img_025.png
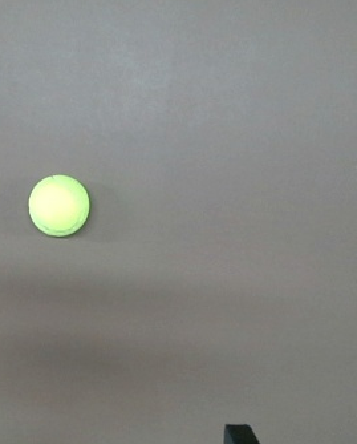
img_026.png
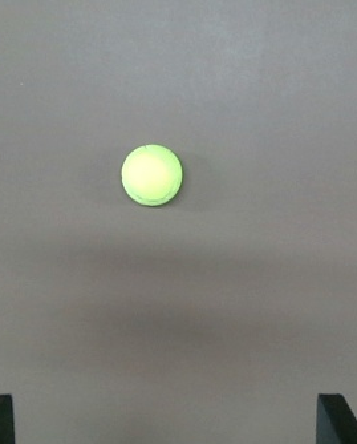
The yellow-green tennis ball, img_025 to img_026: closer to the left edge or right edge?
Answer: Right edge.
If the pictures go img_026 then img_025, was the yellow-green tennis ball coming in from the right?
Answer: Yes.
